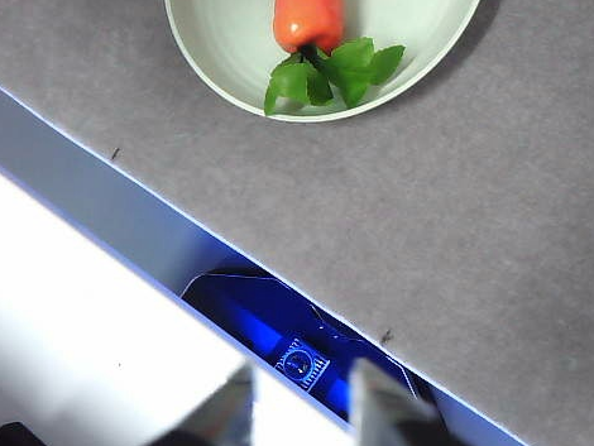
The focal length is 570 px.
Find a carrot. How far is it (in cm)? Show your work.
Location: (309, 15)
Edge pixels: (274, 10), (343, 10)
Size in the image = 343 - 274 = 69 px
True size ~ 3.9 cm
Depth = focal length * true size / size in the image = 570 * 3.9 / 69 = 32.2 cm
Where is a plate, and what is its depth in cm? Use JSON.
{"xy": [415, 6], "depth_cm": 35.4}
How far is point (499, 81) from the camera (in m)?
0.342
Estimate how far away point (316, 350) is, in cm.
98.7
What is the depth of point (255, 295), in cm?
104.8
